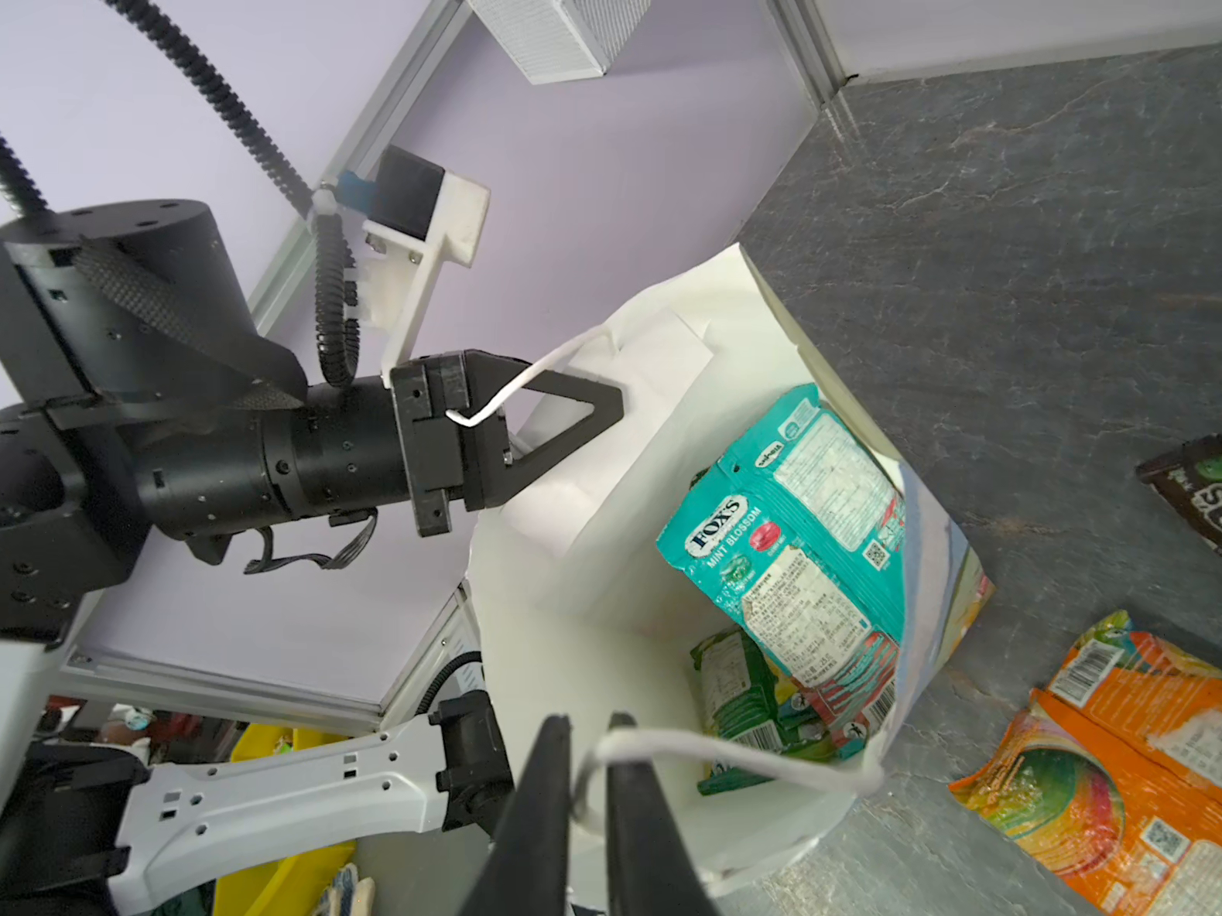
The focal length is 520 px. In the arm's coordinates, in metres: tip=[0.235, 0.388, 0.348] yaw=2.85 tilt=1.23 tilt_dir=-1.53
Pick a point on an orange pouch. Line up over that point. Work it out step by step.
Orange pouch: pixel (1162, 780)
Spot straight below the gripper: (982, 835)
Offset right in the image ≈ 0.083 m
Offset up in the image ≈ 0.016 m
Image right, in the arm's axes = (cos(yaw), sin(yaw)) = (cos(2.85), sin(2.85)) = (-0.958, 0.287)
Image up, in the arm's axes = (-sin(yaw), cos(yaw)) = (-0.287, -0.958)
Move = offset right * image right + offset up * image up = 0.083 * (-0.958, 0.287) + 0.016 * (-0.287, -0.958) = (-0.084, 0.008) m
Target = tip + move = (0.235, 0.388) + (-0.084, 0.008) = (0.151, 0.396) m
Length of the move = sqrt((-0.084)^2 + 0.008^2) = 0.084 m
Lined up to begin with (within 0.02 m)? 0.084 >= 0.02, so no
